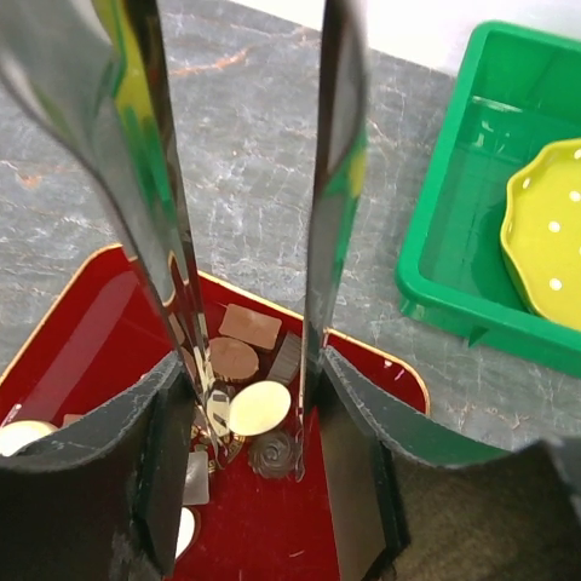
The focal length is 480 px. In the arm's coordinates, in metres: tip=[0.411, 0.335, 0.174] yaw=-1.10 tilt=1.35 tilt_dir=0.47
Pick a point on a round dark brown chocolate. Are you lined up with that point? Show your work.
Round dark brown chocolate: pixel (233, 357)
Where the gripper would land if lowered straight down: (259, 441)
Error right in the image ≈ -0.016 m
Error up in the image ≈ 0.048 m
Image right, in the arm's axes = (cos(yaw), sin(yaw)) = (cos(-1.10), sin(-1.10)) = (0.454, -0.891)
Image up, in the arm's axes = (-sin(yaw), cos(yaw)) = (0.891, 0.454)
Move = error right * image right + error up * image up = -0.016 * (0.454, -0.891) + 0.048 * (0.891, 0.454) = (0.036, 0.036) m
New position = tip + move = (0.411, 0.335) + (0.036, 0.036) = (0.447, 0.371) m
Distance to move = sqrt(0.036^2 + 0.036^2) = 0.051 m
Lined up (within 0.02 m)? 0.051 >= 0.02, so no
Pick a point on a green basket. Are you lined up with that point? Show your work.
Green basket: pixel (531, 87)
Where the gripper would land if lowered straight down: (259, 441)
Error right in the image ≈ 0.222 m
Error up in the image ≈ 0.269 m
Image right, in the arm's axes = (cos(yaw), sin(yaw)) = (cos(-1.10), sin(-1.10)) = (0.454, -0.891)
Image up, in the arm's axes = (-sin(yaw), cos(yaw)) = (0.891, 0.454)
Move = error right * image right + error up * image up = 0.222 * (0.454, -0.891) + 0.269 * (0.891, 0.454) = (0.340, -0.076) m
New position = tip + move = (0.411, 0.335) + (0.340, -0.076) = (0.751, 0.259) m
Distance to move = sqrt(0.340^2 + (-0.076)^2) = 0.348 m
Lined up (within 0.02 m)? 0.348 >= 0.02, so no
